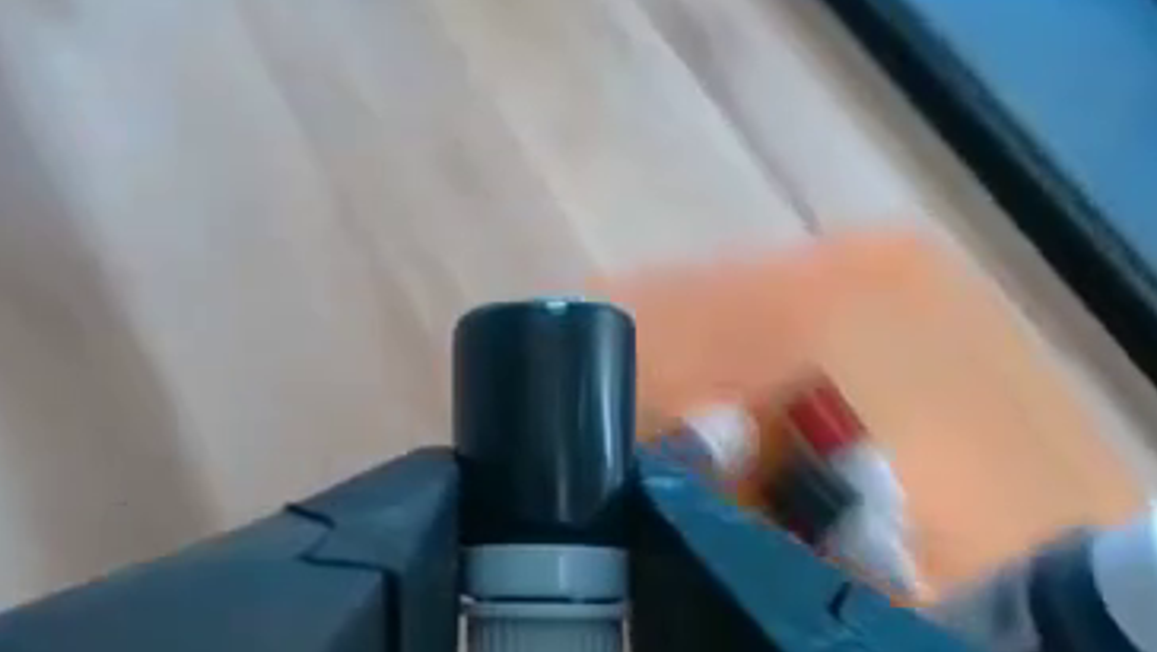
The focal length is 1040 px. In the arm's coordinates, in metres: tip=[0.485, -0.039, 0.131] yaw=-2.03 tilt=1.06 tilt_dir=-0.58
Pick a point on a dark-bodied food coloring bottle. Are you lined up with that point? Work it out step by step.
Dark-bodied food coloring bottle: pixel (548, 523)
Spot straight below the gripper: (551, 497)
Gap right in the image ≈ -0.004 m
Gap up in the image ≈ -0.008 m
Image right, in the arm's axes = (cos(yaw), sin(yaw)) = (cos(-2.03), sin(-2.03)) = (-0.443, -0.896)
Image up, in the arm's axes = (-sin(yaw), cos(yaw)) = (0.896, -0.443)
Move = gap right × image right + gap up × image up = -0.004 × (-0.443, -0.896) + (-0.008) × (0.896, -0.443) = (-0.005, 0.007) m
Goal = tip + move = (0.485, -0.039) + (-0.005, 0.007) = (0.480, -0.032) m
Length of the move = √((-0.005)² + 0.007²) = 0.009 m
Lined up (within 0.02 m)? 0.009 < 0.02, so yes
